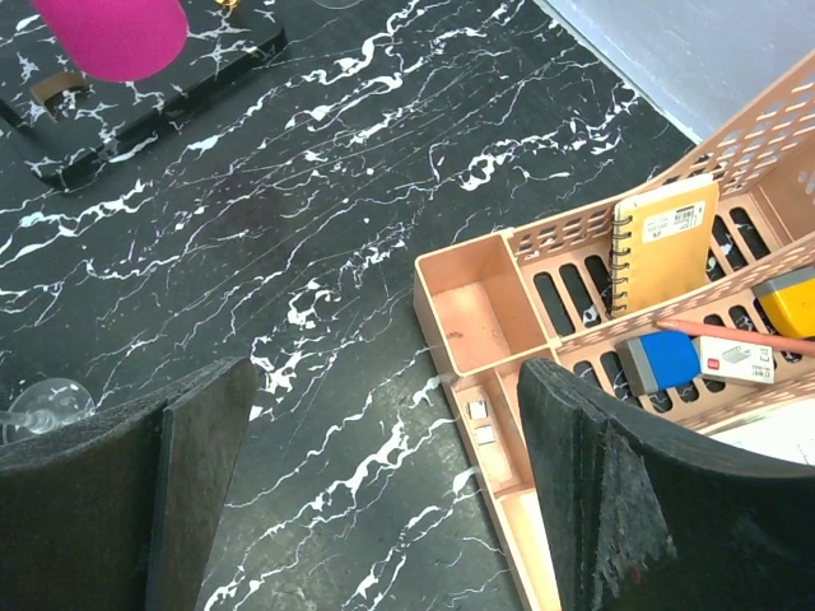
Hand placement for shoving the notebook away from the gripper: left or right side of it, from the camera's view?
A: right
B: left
B
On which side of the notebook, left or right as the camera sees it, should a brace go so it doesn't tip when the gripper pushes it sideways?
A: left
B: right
B
